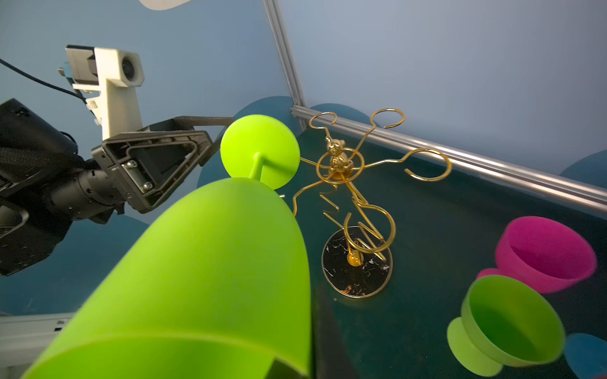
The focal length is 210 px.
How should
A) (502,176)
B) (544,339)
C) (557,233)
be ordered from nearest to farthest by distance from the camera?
(544,339)
(557,233)
(502,176)

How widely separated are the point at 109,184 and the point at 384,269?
1.554ft

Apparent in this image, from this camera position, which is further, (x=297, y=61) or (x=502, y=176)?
(x=297, y=61)

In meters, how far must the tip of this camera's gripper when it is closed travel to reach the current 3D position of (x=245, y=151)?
0.105

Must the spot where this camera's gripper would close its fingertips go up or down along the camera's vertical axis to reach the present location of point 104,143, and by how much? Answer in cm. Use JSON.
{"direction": "up", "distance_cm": 7.4}

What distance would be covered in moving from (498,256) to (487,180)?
286 millimetres

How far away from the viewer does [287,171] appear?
0.552 feet

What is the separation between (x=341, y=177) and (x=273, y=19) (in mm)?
662

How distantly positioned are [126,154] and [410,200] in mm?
583

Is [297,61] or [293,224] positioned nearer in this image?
[293,224]

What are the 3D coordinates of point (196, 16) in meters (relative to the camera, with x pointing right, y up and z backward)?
(-0.300, 0.404, -0.584)

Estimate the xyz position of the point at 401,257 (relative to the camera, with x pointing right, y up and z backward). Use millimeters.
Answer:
(214, -175, -476)

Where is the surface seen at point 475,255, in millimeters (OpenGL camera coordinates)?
(353, -158, -440)

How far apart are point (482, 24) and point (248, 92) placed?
2.115 feet

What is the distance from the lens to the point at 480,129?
49.8 cm

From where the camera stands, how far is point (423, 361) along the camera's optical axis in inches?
14.10

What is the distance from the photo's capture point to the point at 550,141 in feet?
1.386

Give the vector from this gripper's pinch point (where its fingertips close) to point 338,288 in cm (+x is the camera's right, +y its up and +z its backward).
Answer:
(7.1, -17.8, -35.7)

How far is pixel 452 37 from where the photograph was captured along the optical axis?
432 mm

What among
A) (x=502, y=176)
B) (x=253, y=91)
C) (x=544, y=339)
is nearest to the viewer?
(x=544, y=339)

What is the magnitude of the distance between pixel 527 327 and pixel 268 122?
0.393 meters

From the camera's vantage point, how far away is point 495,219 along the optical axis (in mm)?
474

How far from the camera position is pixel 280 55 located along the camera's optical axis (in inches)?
31.04

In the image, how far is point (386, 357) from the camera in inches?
14.69

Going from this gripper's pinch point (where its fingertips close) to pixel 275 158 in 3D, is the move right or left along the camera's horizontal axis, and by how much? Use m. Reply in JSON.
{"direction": "left", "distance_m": 0.022}

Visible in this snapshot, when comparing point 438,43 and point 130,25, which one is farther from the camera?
point 130,25

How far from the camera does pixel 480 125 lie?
0.494m
